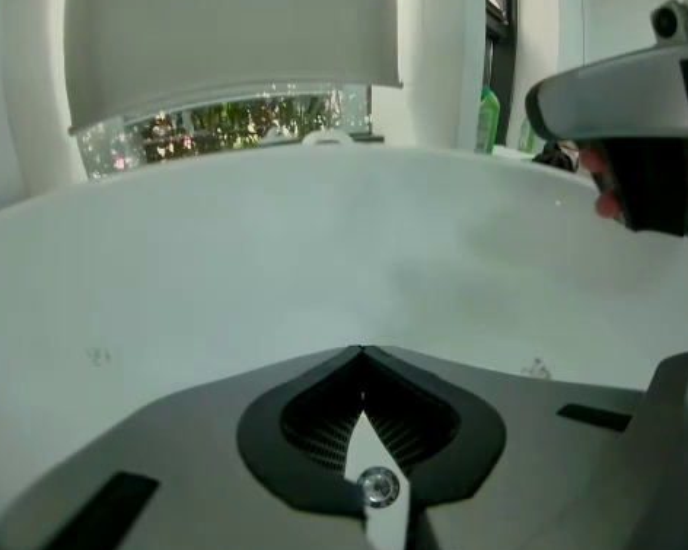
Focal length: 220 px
I need to know if point (267, 59) is closer than 5.6 inches to the camera.
a: Yes
b: No
b
Tell me if point (458, 121) is nearer to the camera than 28 inches.
a: Yes
b: No
a
Find the distance between point (317, 47) and the camera.
a: 12 inches
b: 49 inches
c: 19 inches
d: 31 inches
a
